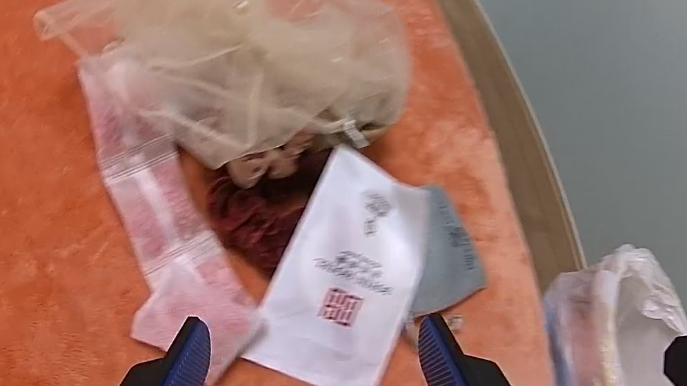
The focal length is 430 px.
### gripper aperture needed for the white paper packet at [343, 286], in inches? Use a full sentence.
The estimated width of the white paper packet at [343, 286] is 2.6 inches.

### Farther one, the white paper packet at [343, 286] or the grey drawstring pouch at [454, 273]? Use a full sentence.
When the white paper packet at [343, 286] and the grey drawstring pouch at [454, 273] are compared by camera distance, the farther is the grey drawstring pouch.

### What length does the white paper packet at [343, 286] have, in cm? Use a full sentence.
Measured along its longest side, the white paper packet at [343, 286] is about 11.0 centimetres.

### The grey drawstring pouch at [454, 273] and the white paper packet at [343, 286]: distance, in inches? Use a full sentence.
A string stretched from the grey drawstring pouch at [454, 273] to the white paper packet at [343, 286] would measure 3.2 inches.

